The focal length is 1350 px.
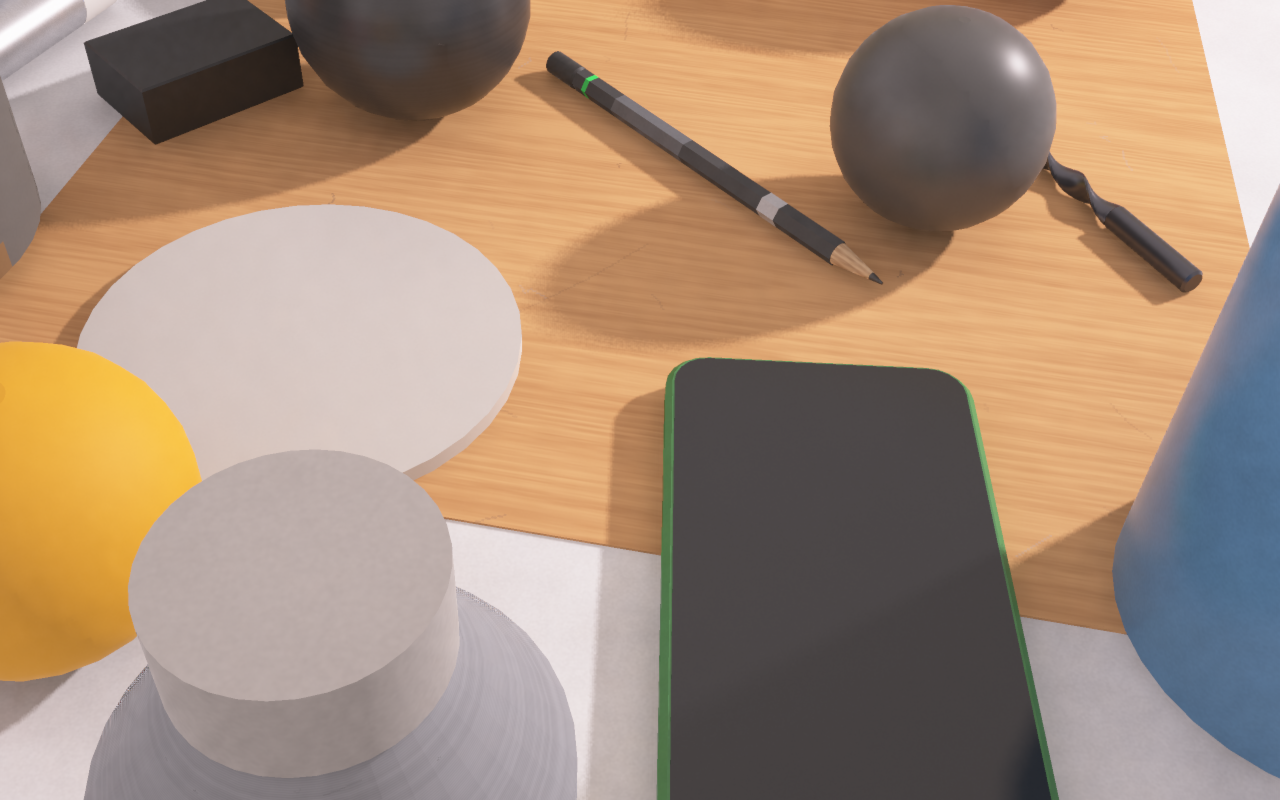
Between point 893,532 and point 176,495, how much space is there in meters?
0.14

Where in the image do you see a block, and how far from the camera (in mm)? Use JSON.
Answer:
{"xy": [194, 66], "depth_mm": 369}

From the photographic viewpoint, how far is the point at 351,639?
0.12 metres

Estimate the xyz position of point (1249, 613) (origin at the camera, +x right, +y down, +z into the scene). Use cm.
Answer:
(10.5, 3.7, 23.2)

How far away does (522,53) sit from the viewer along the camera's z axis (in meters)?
0.41

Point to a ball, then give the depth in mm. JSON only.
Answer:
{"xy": [943, 118], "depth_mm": 319}

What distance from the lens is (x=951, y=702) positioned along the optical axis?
9.66 inches

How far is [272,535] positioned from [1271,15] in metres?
0.43

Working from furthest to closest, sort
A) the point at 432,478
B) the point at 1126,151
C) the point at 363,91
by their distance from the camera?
1. the point at 1126,151
2. the point at 363,91
3. the point at 432,478

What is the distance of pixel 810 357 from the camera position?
0.32 metres

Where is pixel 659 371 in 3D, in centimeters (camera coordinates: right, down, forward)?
(0.5, -0.7, 31.6)

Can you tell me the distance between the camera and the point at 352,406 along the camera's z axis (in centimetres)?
29.8

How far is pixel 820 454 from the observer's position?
0.29 meters

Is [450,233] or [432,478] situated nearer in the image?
[432,478]

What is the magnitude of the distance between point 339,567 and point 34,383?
0.13 metres

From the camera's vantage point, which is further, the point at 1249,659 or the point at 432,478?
the point at 432,478

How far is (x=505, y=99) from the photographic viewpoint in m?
0.40

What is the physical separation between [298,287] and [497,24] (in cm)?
8.9

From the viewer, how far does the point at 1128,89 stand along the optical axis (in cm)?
41.5
